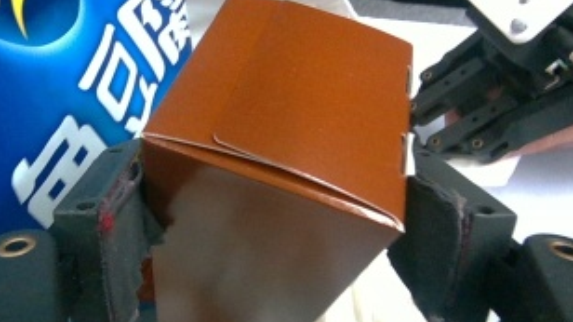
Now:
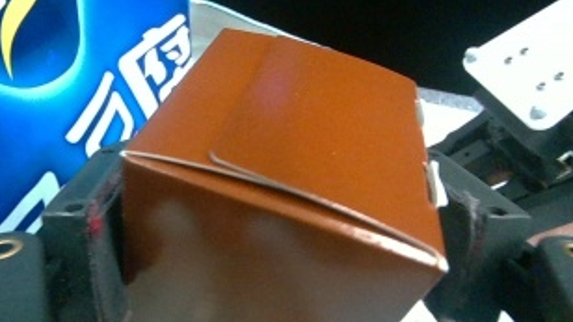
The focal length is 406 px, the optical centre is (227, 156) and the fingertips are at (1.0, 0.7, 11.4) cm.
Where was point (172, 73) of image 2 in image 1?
[167, 19]
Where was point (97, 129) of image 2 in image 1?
[105, 76]
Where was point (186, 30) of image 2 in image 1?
out of view
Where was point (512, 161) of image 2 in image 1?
[504, 75]
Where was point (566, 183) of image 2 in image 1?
[553, 92]
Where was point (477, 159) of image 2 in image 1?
[472, 76]
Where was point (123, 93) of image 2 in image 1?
[125, 42]
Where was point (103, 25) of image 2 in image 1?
out of view
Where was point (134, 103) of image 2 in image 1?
[136, 50]
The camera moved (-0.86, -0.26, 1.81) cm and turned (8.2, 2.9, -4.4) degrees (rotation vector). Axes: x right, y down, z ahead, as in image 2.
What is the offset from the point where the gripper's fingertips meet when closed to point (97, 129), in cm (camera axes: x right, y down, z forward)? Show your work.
Match in image 1: (105, 76)
Lens distortion: small
Without the rotation = (105, 76) rotated by (-8.2, -2.9, 4.4) degrees = (89, 124)
Disparity in x = 89 − 97 = -8 px, too small to triangulate
Depth ≈ 12.4 cm
Right of the camera = (x − centre x) × depth / focal length = (97 − 227) × 12.4 / 406 = -4.0 cm
Down from the camera = (y − centre y) × depth / focal length = (129 − 156) × 12.4 / 406 = -0.8 cm
Offset = (right, down, depth) − fingertips = (-4.0, -0.8, 12.4) − (1.0, 0.7, 11.4) = (-5.0, -1.5, 1.0) cm
Between the fingers? maybe
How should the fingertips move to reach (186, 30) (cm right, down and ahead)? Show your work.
Match in image 1: out of view, so can't triangulate
Depth ≈ 16.5 cm
Right of the camera = (x − centre x) × depth / focal length = (186 − 227) × 16.5 / 406 = -1.7 cm
Down from the camera = (y − centre y) × depth / focal length = (30 − 156) × 16.5 / 406 = -5.1 cm
Offset = (right, down, depth) − fingertips = (-1.7, -5.1, 16.5) − (1.0, 0.7, 11.4) = (-2.7, -5.8, 5.1) cm
Between the fingers? no
